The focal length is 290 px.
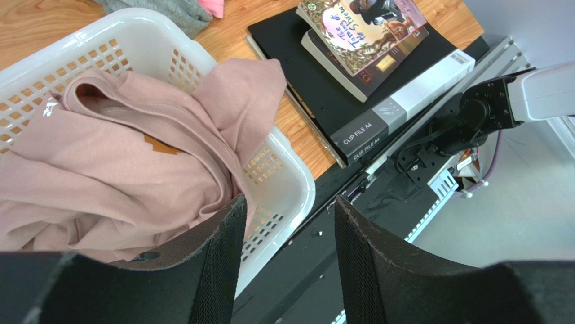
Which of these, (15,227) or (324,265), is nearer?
(15,227)

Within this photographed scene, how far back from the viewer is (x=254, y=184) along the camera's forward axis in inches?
14.17

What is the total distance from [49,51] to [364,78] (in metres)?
0.363

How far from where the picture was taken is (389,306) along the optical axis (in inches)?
2.53

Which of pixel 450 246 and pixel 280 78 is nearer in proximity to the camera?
pixel 280 78

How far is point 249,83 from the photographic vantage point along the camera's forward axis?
28.2cm

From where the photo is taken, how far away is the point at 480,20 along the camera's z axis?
606 millimetres

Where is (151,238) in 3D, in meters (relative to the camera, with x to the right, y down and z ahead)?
(-0.142, 0.075, 0.295)

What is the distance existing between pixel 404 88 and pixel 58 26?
469mm

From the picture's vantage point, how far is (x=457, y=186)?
48.6 centimetres

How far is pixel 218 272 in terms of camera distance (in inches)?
3.49

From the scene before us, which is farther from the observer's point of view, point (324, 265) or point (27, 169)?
point (324, 265)

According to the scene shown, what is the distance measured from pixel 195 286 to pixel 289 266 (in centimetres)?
32.7

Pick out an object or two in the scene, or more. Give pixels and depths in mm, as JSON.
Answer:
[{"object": "shirt", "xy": [135, 155], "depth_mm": 247}, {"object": "basket", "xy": [291, 177], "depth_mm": 303}]

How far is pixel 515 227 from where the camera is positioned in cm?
50.6

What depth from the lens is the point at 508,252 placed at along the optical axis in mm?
489

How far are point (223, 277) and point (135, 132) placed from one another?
0.201m

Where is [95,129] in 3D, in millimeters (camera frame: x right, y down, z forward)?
(-160, -29, 236)
